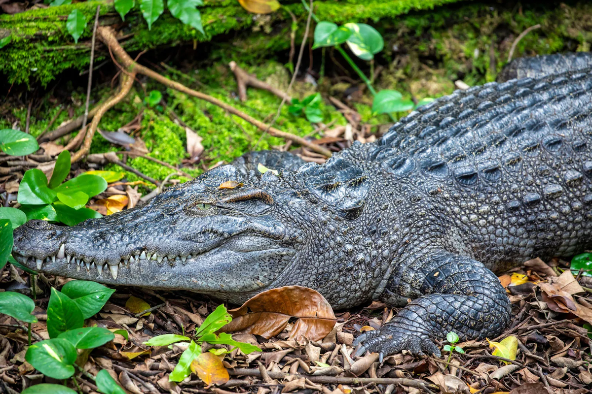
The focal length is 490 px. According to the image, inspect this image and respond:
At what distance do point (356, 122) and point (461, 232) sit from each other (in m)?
2.11

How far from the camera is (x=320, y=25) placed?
5109 mm

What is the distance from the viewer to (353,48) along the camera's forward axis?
17.2ft

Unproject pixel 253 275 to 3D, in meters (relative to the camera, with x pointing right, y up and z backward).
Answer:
(-0.28, -0.51, -3.20)

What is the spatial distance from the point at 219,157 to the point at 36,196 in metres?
1.84

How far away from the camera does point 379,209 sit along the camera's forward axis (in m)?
3.57

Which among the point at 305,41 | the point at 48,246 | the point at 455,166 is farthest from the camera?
the point at 305,41

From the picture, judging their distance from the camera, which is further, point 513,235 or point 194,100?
point 194,100

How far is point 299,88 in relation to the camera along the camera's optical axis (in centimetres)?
568

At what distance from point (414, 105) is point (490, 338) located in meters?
2.67

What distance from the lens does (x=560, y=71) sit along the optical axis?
18.0ft

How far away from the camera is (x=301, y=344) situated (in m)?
2.99

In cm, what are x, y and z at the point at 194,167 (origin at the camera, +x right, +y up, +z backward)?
(-97, 28, -471)

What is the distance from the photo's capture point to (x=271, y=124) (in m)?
4.91

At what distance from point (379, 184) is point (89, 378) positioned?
228 centimetres

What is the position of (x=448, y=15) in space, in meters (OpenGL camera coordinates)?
(1.85, 2.22, -6.02)

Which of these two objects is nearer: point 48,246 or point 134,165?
point 48,246

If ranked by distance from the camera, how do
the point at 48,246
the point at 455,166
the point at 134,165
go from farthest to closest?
the point at 134,165
the point at 455,166
the point at 48,246

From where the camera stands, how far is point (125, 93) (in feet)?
15.5

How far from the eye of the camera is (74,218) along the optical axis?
344 cm

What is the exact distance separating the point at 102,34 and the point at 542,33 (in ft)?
17.3

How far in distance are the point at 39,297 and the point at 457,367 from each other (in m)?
2.55

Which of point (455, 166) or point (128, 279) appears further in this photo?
point (455, 166)
